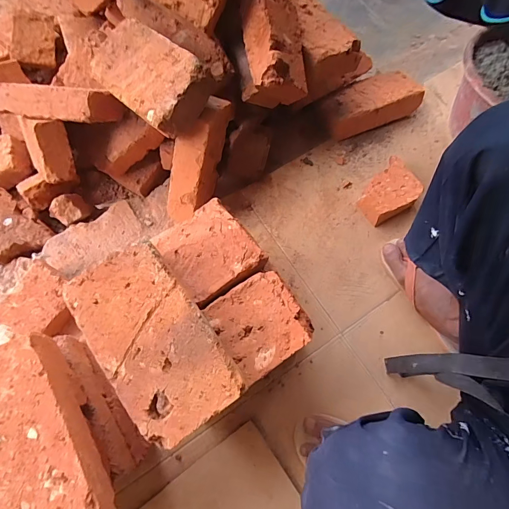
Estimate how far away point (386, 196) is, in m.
0.62
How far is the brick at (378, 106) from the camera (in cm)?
71.2
